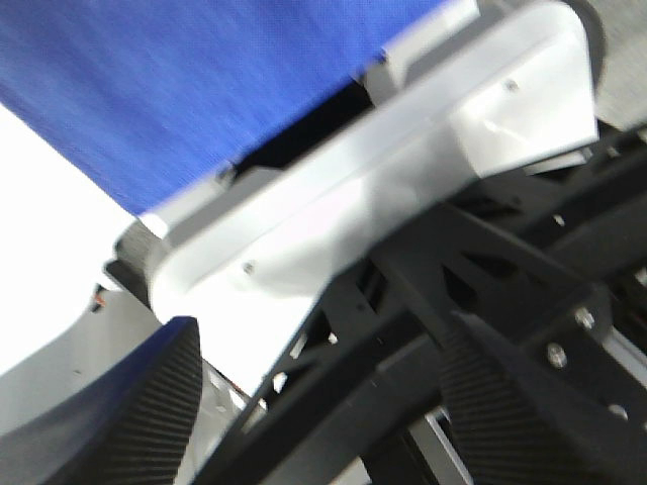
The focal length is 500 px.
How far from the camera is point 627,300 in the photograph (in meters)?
0.390

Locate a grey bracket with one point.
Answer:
[384, 202]

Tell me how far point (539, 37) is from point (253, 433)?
1.343 feet

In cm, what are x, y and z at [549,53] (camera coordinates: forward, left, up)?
(45.7, -20.7, 15.2)

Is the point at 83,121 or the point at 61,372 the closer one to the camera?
the point at 83,121

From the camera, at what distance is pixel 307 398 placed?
13.92 inches

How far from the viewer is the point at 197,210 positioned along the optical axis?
465mm

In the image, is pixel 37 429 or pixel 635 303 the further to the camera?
pixel 635 303

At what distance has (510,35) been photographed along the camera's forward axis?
44.6cm

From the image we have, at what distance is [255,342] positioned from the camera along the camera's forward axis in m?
0.524

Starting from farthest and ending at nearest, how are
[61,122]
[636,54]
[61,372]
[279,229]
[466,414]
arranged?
[636,54] > [61,372] > [279,229] > [61,122] > [466,414]

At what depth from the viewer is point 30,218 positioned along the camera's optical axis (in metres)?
0.186

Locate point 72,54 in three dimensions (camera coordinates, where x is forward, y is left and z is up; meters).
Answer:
(0.150, 0.074, 0.050)

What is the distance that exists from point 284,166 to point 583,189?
0.784 ft

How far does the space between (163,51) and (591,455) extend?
5.79 inches

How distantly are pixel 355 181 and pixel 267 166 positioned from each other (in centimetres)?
8.1

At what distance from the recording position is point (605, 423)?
0.074 meters

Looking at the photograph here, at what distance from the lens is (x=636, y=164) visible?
34.9 cm
